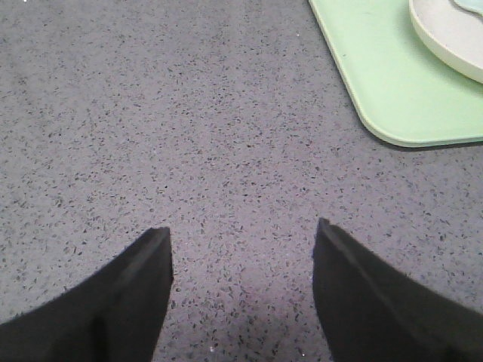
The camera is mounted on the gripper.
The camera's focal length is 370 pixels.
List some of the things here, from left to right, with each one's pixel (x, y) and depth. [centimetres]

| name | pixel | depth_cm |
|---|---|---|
| light green cutting board | [399, 90] | 31.5 |
| white plate | [453, 33] | 36.1 |

